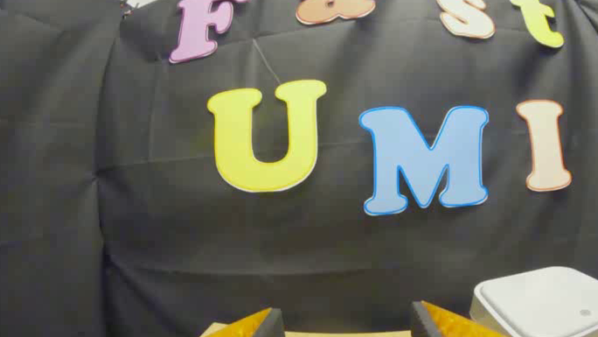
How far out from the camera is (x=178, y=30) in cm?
81.5

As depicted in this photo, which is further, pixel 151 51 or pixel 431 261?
pixel 151 51

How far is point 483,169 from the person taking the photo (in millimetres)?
570

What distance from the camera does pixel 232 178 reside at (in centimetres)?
72.0

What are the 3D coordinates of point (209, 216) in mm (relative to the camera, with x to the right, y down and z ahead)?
(-252, 147, 740)

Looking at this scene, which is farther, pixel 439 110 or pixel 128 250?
pixel 128 250

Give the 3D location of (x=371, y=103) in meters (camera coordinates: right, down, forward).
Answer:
(0.172, -0.182, 0.649)

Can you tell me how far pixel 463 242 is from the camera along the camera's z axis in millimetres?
570

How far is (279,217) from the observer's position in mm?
708

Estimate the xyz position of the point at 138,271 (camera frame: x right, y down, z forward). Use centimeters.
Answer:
(-56.1, 37.9, 77.9)

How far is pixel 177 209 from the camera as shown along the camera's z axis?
0.757 m

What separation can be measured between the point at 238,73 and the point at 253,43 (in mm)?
118

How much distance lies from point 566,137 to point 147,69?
1.366 meters

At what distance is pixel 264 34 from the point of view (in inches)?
29.10

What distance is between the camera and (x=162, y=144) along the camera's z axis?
78.1cm

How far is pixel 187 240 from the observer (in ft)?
2.452

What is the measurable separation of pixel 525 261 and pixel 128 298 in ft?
4.238

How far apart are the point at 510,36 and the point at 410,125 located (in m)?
0.506

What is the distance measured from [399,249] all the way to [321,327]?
34.6 cm

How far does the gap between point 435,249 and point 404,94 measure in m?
0.443
